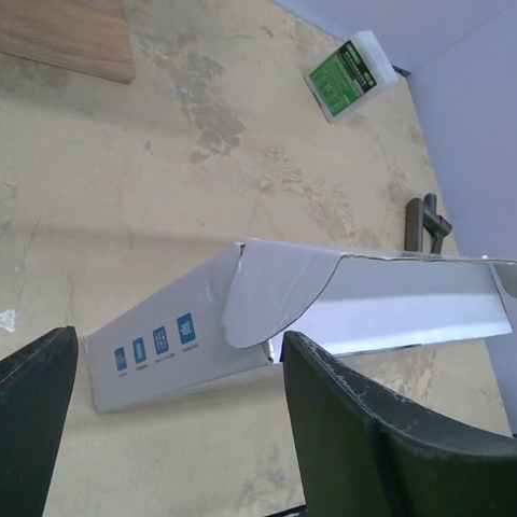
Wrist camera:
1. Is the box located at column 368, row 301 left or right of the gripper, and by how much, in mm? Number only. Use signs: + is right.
103
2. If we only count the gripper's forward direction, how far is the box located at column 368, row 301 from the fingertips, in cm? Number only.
7.9
